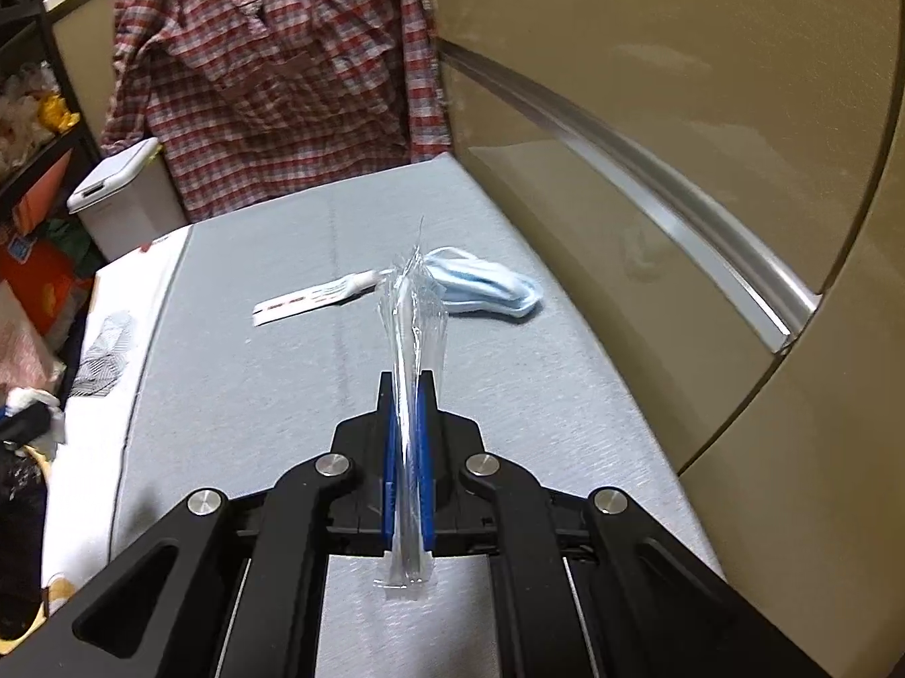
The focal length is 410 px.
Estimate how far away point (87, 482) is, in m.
0.242
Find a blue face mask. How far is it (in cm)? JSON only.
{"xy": [473, 283], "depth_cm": 31.2}
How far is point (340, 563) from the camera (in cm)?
20.1
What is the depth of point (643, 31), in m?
0.166
